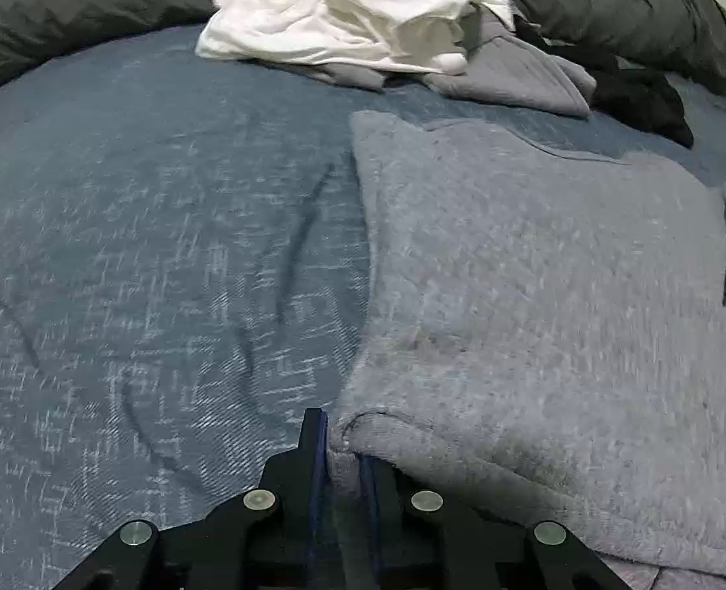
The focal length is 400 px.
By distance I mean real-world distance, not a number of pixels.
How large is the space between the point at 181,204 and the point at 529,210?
202mm

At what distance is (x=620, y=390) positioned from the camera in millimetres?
143

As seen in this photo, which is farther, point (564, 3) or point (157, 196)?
point (564, 3)

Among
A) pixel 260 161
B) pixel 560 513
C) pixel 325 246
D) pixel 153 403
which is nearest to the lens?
pixel 560 513

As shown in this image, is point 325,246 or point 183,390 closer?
point 183,390

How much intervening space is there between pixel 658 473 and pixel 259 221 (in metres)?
0.23

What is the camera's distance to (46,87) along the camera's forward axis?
38.6 cm

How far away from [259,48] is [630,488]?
1.507 ft

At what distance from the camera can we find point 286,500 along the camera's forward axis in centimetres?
7.9

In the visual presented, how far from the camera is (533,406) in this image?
132mm

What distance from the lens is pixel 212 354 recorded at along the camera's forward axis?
0.16 m

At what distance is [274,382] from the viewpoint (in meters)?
0.15

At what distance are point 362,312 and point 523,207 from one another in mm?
116

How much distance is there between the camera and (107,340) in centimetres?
15.5

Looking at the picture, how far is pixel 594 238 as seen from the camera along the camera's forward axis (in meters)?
0.21

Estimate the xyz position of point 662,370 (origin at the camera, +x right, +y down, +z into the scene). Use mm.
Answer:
(144, 34, 151)

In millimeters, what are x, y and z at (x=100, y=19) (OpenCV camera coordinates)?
(-421, -466, 440)
